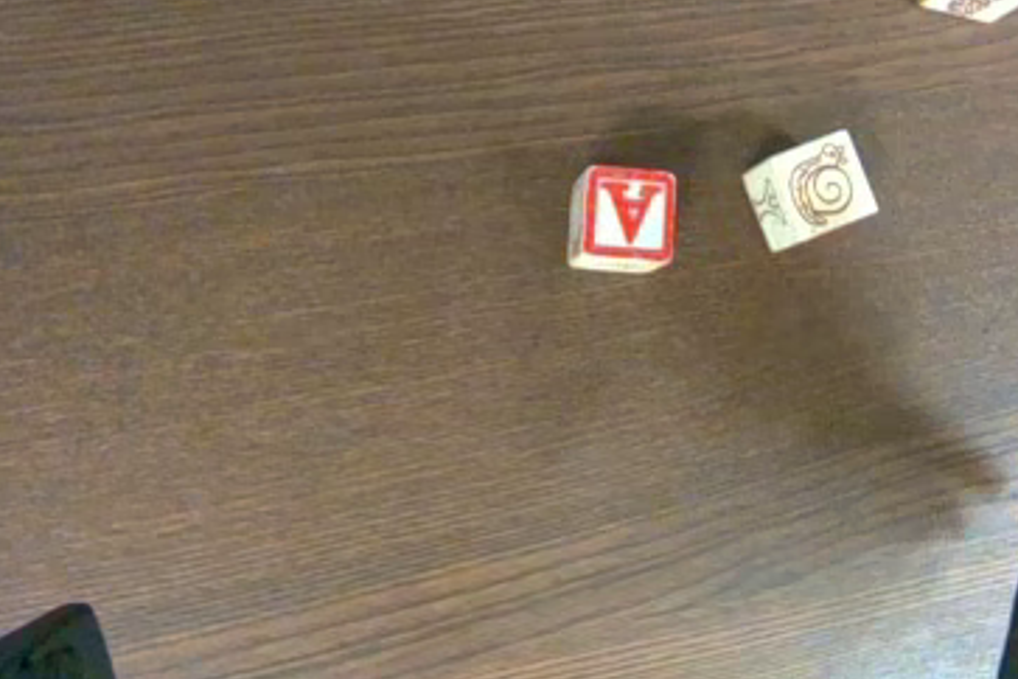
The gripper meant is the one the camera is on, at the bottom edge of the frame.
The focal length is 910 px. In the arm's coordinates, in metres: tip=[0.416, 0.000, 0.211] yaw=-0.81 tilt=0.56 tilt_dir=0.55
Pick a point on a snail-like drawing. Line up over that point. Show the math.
Snail-like drawing: at (820, 175)
Spot straight below the gripper: (475, 482)
Offset right in the picture: about 0.113 m
Offset up in the picture: about 0.104 m
Picture right, in the arm's axes = (cos(yaw), sin(yaw)) = (cos(-0.81), sin(-0.81)) = (0.689, -0.724)
Picture up, in the arm's axes = (-sin(yaw), cos(yaw)) = (0.724, 0.689)
Move = offset right * picture right + offset up * picture up = 0.113 * (0.689, -0.724) + 0.104 * (0.724, 0.689) = (0.153, -0.010) m
Goal = tip + move = (0.416, 0.000) + (0.153, -0.010) = (0.569, -0.010) m
Distance to move = sqrt(0.153^2 + (-0.010)^2) = 0.153 m
Already lined up (within 0.02 m)? 0.153 >= 0.02, so no
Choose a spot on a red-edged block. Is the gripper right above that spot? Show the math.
Red-edged block: at (626, 197)
Spot straight below the gripper: (475, 482)
Offset right in the picture: about 0.046 m
Offset up in the picture: about 0.093 m
Picture right, in the arm's axes = (cos(yaw), sin(yaw)) = (cos(-0.81), sin(-0.81)) = (0.689, -0.724)
Picture up, in the arm's axes = (-sin(yaw), cos(yaw)) = (0.724, 0.689)
Move = offset right * picture right + offset up * picture up = 0.046 * (0.689, -0.724) + 0.093 * (0.724, 0.689) = (0.099, 0.031) m
Goal = tip + move = (0.416, 0.000) + (0.099, 0.031) = (0.515, 0.031) m
Distance to move = sqrt(0.099^2 + 0.031^2) = 0.104 m
Lined up (within 0.02 m)? 0.104 >= 0.02, so no
